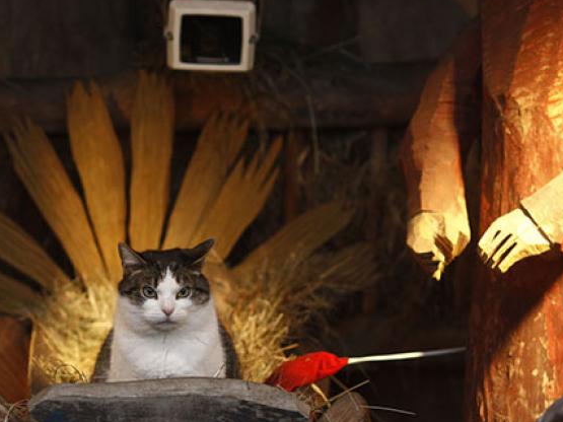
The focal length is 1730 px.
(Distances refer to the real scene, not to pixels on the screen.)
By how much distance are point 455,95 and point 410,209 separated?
0.31 meters

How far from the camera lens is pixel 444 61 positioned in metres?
4.41

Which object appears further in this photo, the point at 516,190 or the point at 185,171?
the point at 185,171

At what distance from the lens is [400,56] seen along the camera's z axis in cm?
545

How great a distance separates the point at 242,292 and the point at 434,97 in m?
0.91

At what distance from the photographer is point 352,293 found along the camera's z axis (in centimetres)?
530

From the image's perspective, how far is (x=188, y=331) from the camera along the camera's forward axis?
4.14 meters

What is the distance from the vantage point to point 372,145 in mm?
5328

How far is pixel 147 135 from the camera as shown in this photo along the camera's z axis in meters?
5.10

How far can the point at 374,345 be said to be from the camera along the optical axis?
5.29 m

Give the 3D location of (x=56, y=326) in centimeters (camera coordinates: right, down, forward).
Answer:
(-63, 32, 484)

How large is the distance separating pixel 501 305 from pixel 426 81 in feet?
2.36

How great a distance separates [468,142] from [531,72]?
383mm

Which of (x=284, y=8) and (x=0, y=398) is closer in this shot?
(x=0, y=398)

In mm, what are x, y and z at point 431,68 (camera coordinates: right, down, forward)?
(457, -435, 5353)

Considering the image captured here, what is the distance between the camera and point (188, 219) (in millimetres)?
5098

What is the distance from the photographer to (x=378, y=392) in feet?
17.9

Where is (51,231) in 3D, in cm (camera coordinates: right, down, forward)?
(-71, 6, 528)

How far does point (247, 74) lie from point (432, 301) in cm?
90

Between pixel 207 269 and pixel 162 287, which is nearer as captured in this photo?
pixel 162 287

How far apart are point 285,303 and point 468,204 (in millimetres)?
652
